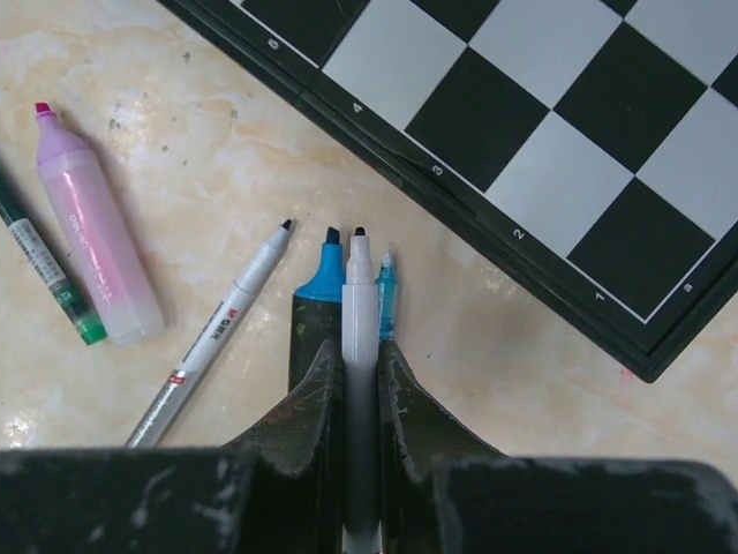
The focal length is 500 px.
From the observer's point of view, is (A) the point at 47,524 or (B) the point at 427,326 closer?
(A) the point at 47,524

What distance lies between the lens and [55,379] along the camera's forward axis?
0.223 metres

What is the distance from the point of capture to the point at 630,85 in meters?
0.162

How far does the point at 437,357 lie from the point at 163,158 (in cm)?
13.8

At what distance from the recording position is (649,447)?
0.194 metres

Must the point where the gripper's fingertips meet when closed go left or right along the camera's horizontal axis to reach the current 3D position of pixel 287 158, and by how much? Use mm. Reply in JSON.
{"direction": "left", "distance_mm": 32}

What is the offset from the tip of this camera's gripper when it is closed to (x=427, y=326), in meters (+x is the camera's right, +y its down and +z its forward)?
(0.024, -0.002, 0.051)

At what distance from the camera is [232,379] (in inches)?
8.35

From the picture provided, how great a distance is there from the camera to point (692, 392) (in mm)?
190

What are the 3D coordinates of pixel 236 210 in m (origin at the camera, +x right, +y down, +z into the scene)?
(-0.054, -0.027, 0.204)

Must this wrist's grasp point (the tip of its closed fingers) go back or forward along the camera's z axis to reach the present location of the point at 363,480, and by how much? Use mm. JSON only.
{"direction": "back", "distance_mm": 49}

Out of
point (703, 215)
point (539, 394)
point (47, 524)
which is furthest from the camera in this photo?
point (539, 394)

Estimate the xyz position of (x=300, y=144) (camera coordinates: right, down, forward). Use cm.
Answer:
(-2.7, -5.2, 19.8)

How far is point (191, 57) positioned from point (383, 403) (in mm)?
169

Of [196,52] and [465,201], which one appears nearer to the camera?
[465,201]

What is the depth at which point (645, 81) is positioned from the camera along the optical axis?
0.529ft

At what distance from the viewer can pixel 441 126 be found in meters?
0.171

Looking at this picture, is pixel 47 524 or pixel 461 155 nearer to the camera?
pixel 47 524

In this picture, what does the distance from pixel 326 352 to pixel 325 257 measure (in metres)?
0.066

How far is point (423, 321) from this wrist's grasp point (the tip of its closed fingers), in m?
0.056

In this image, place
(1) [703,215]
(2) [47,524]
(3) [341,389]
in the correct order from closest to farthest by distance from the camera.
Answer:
(2) [47,524]
(3) [341,389]
(1) [703,215]

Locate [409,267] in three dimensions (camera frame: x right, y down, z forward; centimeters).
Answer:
(1.6, -0.4, 19.8)

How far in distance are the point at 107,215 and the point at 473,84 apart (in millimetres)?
149

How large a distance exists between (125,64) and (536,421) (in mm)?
221

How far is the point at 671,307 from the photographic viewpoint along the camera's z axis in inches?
6.61

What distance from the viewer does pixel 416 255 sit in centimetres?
19.7

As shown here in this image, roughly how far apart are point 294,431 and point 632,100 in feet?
0.502
